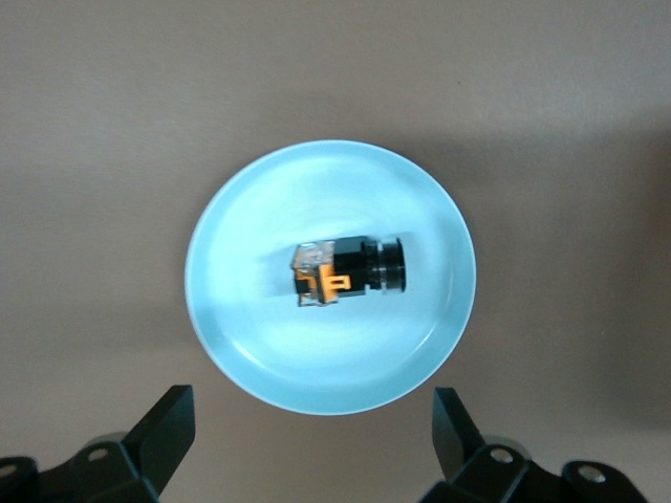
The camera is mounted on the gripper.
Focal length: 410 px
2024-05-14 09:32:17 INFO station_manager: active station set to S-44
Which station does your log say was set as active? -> S-44
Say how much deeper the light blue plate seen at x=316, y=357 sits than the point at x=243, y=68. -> 0.046 m
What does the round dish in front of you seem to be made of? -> Probably plastic
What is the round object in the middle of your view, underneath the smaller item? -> It is a light blue plate.
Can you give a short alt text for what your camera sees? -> Small black and orange component on a blue plate
